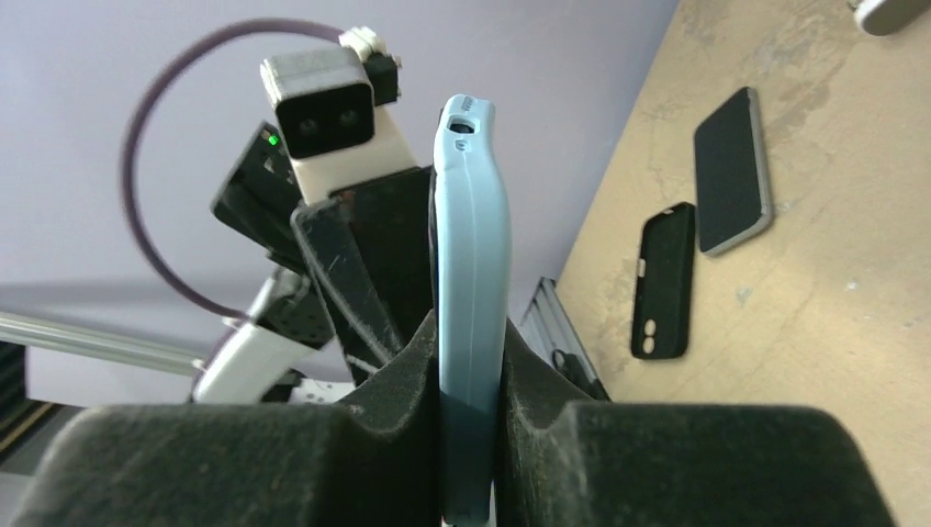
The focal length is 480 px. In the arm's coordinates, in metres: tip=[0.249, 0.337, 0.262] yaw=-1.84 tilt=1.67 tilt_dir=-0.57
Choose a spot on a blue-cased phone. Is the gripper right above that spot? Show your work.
Blue-cased phone: pixel (470, 197)
Where the gripper would land: right of the image
Gap right in the image ≈ 0.057 m (measured parallel to the ground, though from here the point appears left of the landing spot)
Gap up in the image ≈ -0.039 m
Image right, in the arm's axes = (cos(yaw), sin(yaw)) = (cos(-1.84), sin(-1.84)) = (-0.266, -0.964)
Image up, in the arm's axes = (-sin(yaw), cos(yaw)) = (0.964, -0.266)
Move = gap right * image right + gap up * image up = 0.057 * (-0.266, -0.964) + (-0.039) * (0.964, -0.266) = (-0.053, -0.045) m
New position = tip + move = (0.249, 0.337) + (-0.053, -0.045) = (0.196, 0.292) m
Distance to move = sqrt((-0.053)^2 + (-0.045)^2) = 0.070 m
Lined up (within 0.02 m)? 0.070 >= 0.02, so no
